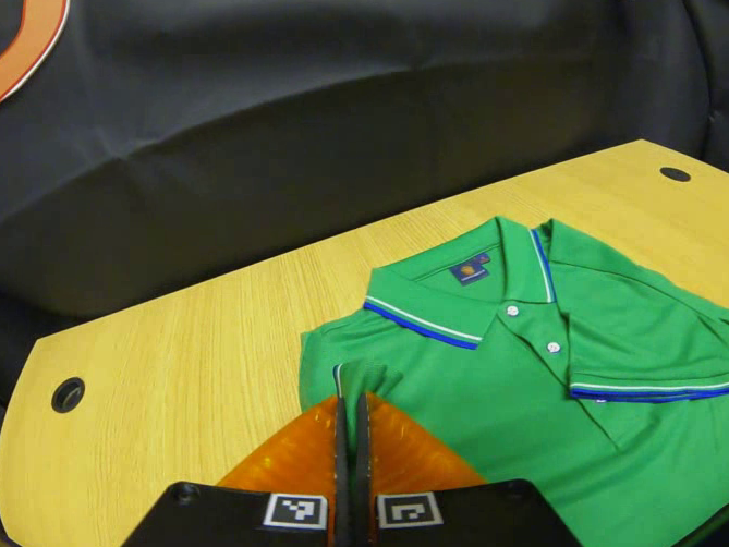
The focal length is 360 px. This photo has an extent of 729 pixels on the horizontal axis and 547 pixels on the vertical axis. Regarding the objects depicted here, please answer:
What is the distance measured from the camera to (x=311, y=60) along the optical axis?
263 mm

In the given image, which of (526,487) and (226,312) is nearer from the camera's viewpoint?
(526,487)

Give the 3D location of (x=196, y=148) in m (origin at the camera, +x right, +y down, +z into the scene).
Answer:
(-0.157, -0.132, 0.280)

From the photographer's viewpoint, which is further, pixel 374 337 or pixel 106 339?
pixel 106 339

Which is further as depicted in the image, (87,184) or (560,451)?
(87,184)

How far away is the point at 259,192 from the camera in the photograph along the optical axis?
0.33m

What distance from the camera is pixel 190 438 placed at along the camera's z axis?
0.638 feet

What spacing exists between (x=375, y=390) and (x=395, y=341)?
0.221ft

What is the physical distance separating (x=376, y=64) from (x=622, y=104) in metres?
0.45

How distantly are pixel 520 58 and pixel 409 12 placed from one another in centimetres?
15.5

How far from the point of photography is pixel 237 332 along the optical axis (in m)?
0.28

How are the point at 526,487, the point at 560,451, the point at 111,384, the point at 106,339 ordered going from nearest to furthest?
the point at 526,487 → the point at 560,451 → the point at 111,384 → the point at 106,339

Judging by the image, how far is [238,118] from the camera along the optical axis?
0.906 ft

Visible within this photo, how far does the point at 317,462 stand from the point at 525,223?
0.32 metres

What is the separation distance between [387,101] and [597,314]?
288mm

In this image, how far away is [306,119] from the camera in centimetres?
29.7

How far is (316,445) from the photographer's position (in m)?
0.10

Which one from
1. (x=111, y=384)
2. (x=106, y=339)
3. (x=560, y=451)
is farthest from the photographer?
(x=106, y=339)

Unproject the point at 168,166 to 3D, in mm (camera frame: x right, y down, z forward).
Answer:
(-187, -115, 280)

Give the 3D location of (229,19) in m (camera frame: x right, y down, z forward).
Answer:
(-0.122, -0.263, 0.218)

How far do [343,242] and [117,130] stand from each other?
0.27 m

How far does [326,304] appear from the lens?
0.29 m

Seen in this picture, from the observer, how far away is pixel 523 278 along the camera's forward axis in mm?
251
